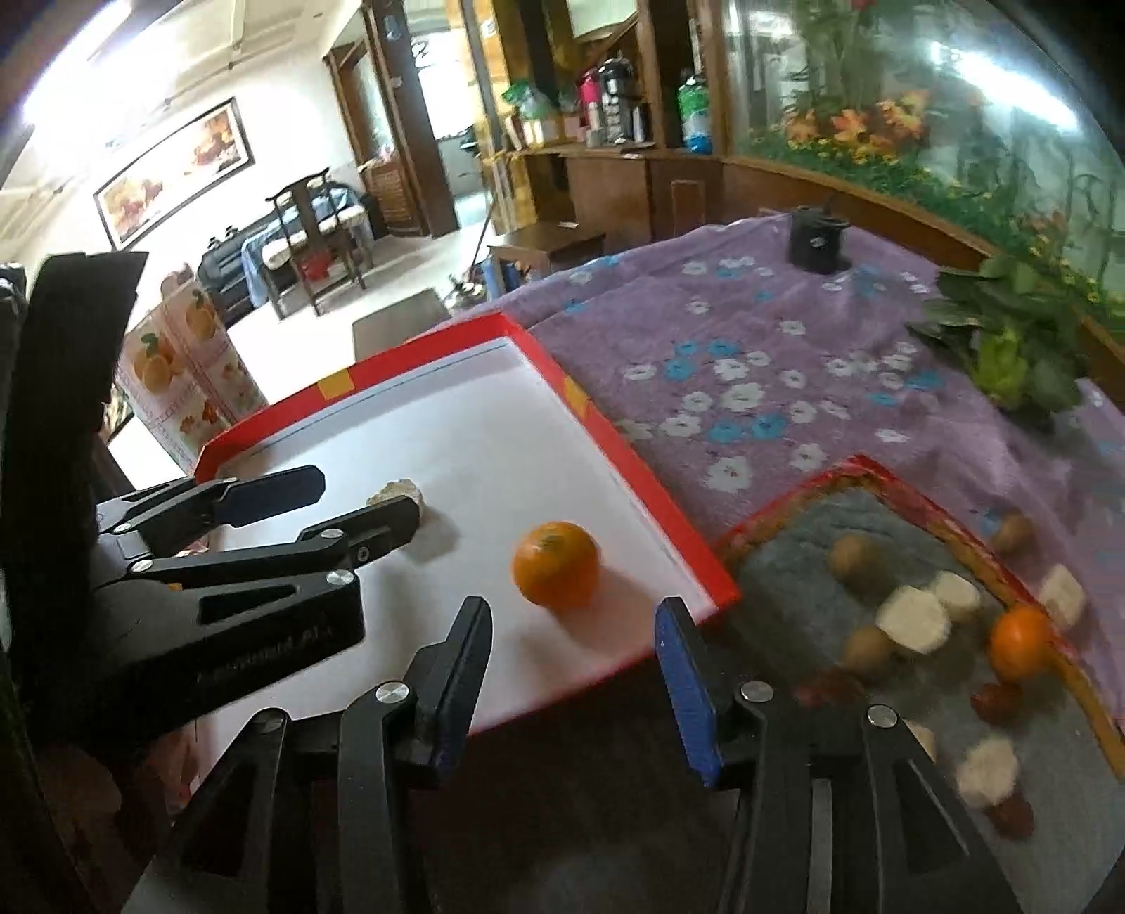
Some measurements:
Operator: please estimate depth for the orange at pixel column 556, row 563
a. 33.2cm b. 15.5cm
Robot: b.
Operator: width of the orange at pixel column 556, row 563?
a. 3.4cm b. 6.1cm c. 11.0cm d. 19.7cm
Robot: a.
